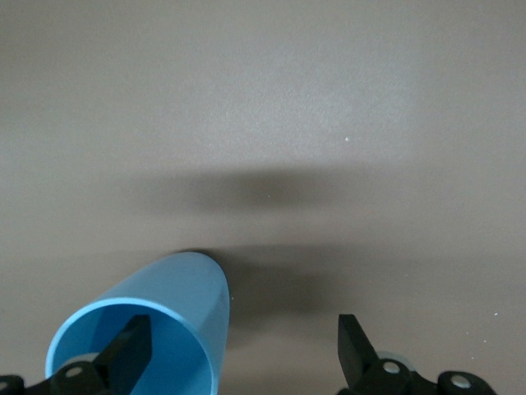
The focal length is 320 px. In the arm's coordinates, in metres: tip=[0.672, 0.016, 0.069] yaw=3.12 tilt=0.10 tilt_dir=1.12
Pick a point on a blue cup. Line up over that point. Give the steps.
Blue cup: at (182, 290)
Going straight down, the gripper lands at: (257, 259)
Error right in the picture: about -0.035 m
Error up in the picture: about 0.013 m (as if seen from straight overhead; perspective puts the point's pixel below the landing spot)
Picture right, in the arm's axes = (cos(yaw), sin(yaw)) = (cos(3.12), sin(3.12)) = (-1.000, 0.022)
Picture up, in the arm's axes = (-sin(yaw), cos(yaw)) = (-0.022, -1.000)
Move = error right * picture right + error up * picture up = -0.035 * (-1.000, 0.022) + 0.013 * (-0.022, -1.000) = (0.035, -0.014) m
Target = tip + move = (0.672, 0.016) + (0.035, -0.014) = (0.707, 0.002) m
Distance to move = sqrt(0.035^2 + (-0.014)^2) = 0.038 m
Lined up to begin with (within 0.02 m)? 0.038 >= 0.02, so no
